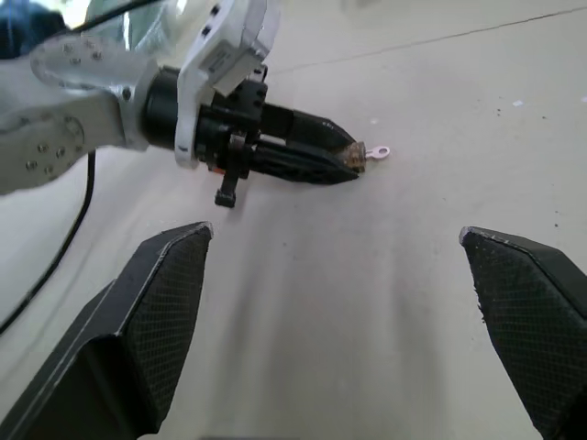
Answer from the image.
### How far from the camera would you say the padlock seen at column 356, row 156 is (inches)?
9.1 in

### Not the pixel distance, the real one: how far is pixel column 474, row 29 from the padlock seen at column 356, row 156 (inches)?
6.2 in

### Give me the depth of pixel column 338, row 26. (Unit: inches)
14.2 in

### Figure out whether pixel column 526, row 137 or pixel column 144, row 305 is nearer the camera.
pixel column 144, row 305

